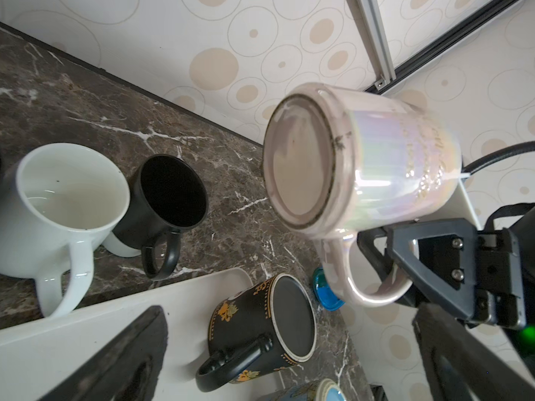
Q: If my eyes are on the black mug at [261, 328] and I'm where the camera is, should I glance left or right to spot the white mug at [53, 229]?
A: left
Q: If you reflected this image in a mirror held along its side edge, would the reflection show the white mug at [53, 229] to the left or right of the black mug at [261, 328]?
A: right
